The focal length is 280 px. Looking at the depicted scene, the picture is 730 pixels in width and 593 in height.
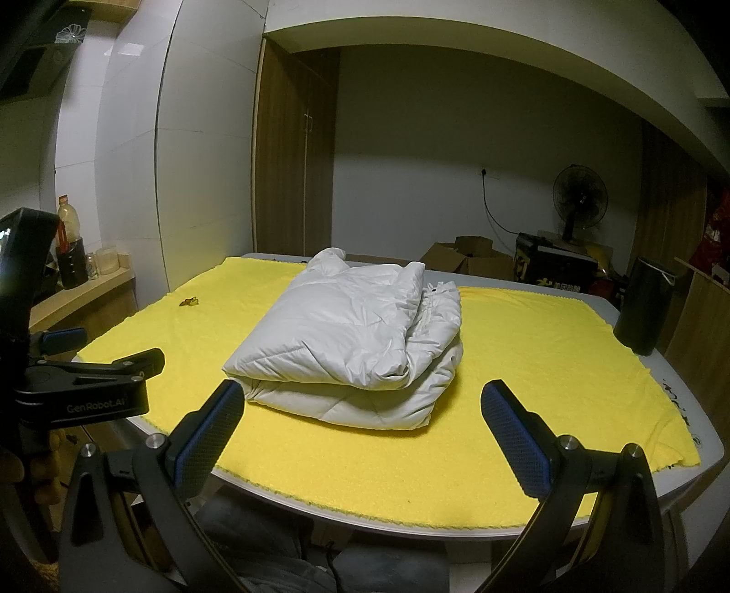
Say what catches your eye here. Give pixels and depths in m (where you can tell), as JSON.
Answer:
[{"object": "fan", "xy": [580, 192], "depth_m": 1.336}, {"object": "yellow cloth", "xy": [539, 365], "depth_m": 0.445}, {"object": "white padded jacket", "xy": [356, 337], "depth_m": 0.310}, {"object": "dark cylinder", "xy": [641, 305]}]

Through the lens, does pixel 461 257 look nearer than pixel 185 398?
No

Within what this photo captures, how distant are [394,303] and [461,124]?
1895 mm

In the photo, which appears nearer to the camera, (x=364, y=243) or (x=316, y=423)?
(x=316, y=423)

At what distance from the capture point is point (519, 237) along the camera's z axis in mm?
1788

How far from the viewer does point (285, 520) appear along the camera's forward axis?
337mm

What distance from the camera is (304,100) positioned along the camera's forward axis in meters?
1.181

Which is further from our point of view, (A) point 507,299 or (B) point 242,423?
(A) point 507,299

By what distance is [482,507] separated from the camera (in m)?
0.215

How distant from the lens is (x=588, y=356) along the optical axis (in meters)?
0.460

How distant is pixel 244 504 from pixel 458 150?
213.2cm

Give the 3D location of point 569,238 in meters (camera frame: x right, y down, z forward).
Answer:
(1.485, -0.472, 1.584)

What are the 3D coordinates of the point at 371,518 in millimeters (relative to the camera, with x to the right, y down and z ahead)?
(7, 208, 213)

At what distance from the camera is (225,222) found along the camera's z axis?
870 mm

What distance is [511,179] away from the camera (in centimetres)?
168.2

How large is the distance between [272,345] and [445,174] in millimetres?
1898

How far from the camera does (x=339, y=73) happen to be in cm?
154.8

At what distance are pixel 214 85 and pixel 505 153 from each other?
72.95 inches
